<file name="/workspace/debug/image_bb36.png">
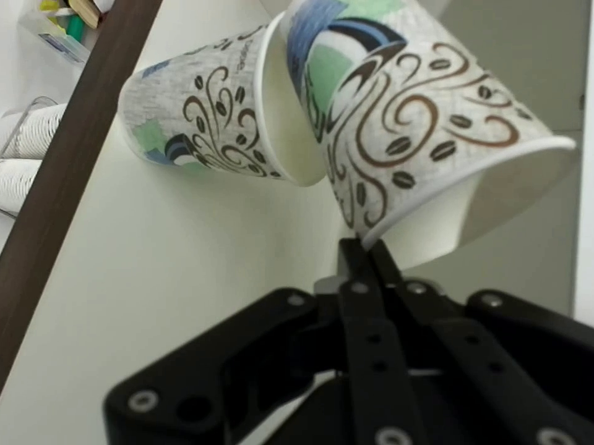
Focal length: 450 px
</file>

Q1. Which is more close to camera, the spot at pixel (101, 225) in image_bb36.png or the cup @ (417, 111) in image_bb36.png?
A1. The cup @ (417, 111) in image_bb36.png.

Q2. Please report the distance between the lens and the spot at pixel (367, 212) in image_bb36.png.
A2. 14.9 cm.

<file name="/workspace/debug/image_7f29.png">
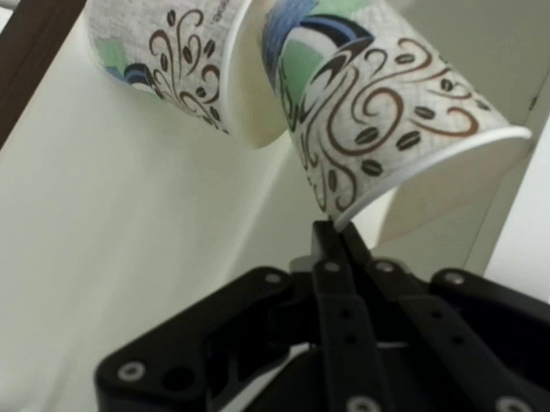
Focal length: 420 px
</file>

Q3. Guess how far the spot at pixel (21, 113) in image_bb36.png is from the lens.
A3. 80.8 cm.

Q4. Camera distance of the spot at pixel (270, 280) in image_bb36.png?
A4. 41.7 cm.

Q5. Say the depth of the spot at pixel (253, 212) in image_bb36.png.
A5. 38.9 cm.

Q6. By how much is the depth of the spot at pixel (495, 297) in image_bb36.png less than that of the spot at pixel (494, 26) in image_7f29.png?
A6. 24.4 cm.

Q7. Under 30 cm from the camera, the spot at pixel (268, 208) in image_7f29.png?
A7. No.

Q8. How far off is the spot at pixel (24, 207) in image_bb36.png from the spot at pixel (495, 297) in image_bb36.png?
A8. 26.3 cm.

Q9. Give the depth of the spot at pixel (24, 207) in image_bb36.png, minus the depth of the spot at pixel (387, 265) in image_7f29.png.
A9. 13.9 cm.

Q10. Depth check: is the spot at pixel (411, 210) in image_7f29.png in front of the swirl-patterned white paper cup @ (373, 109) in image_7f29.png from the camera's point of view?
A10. No.

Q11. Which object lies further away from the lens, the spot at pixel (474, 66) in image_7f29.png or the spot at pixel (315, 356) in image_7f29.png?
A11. The spot at pixel (474, 66) in image_7f29.png.

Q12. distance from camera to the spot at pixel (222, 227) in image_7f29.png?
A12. 45.8 cm.

